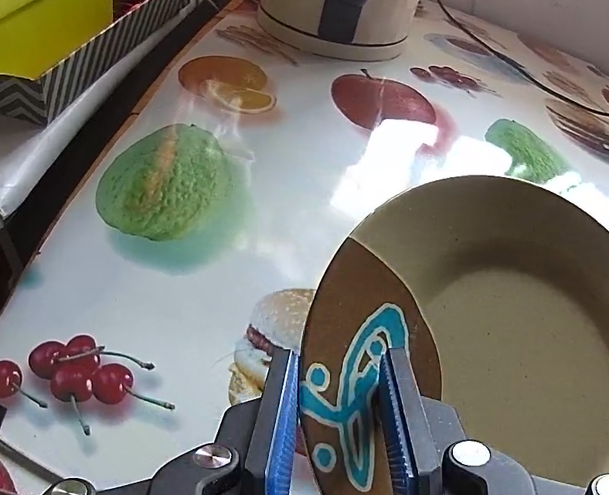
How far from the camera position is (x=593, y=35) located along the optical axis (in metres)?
0.525

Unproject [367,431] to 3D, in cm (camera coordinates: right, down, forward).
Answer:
(1.6, 4.7, 11.5)

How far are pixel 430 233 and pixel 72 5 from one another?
318 mm

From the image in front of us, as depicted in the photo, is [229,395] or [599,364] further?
[229,395]

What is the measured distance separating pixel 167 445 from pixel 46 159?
198 mm

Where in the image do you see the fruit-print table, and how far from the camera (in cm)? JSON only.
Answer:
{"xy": [199, 281], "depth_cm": 22.1}

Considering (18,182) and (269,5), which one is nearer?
(18,182)

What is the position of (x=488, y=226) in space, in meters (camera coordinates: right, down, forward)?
(0.064, -0.007, 0.155)

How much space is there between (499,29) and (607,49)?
176mm

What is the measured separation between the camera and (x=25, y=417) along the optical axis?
16.3 cm

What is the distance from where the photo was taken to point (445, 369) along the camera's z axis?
0.445ft

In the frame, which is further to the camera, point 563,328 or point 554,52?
point 554,52

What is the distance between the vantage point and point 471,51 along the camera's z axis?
18.16 inches

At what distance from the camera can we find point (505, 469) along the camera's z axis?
0.232 feet

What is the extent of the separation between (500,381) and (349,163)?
7.29 inches

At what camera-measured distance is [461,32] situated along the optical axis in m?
0.496

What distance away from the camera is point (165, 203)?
24.6 cm

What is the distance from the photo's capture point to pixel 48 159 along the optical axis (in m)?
0.269
